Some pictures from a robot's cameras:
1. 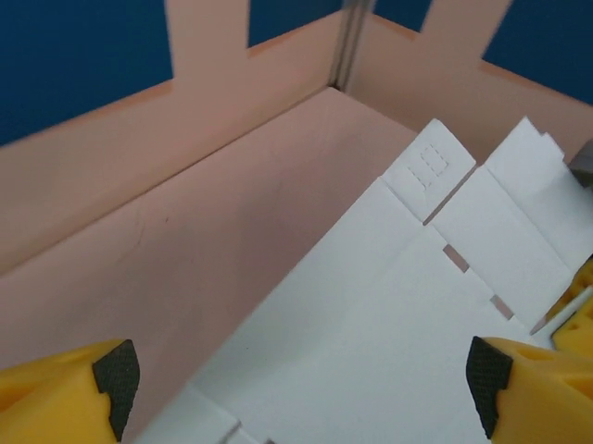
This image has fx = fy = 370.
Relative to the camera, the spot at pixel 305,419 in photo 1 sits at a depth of 19.5 cm.
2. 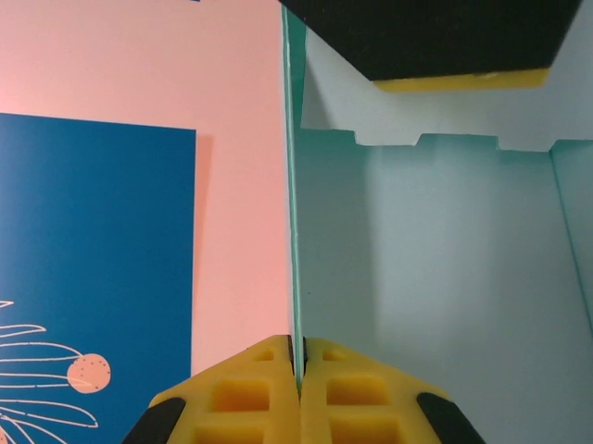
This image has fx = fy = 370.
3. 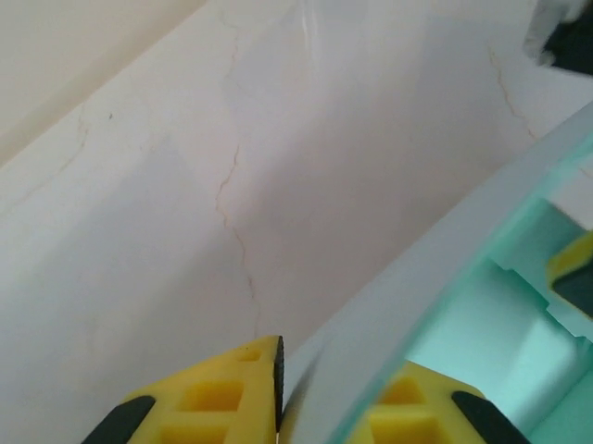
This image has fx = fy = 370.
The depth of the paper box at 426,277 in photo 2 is 11.9 cm.
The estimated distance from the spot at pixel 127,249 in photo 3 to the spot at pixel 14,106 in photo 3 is 22.1 cm.
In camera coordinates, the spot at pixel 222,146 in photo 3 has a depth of 33.8 cm.
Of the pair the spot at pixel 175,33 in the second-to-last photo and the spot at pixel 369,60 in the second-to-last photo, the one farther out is the spot at pixel 175,33 in the second-to-last photo.
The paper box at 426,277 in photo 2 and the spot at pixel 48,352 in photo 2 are 34.5 cm apart.
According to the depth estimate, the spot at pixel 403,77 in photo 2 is 7.8 cm from the camera.
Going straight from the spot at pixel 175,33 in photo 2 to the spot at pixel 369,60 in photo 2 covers 33.1 cm.
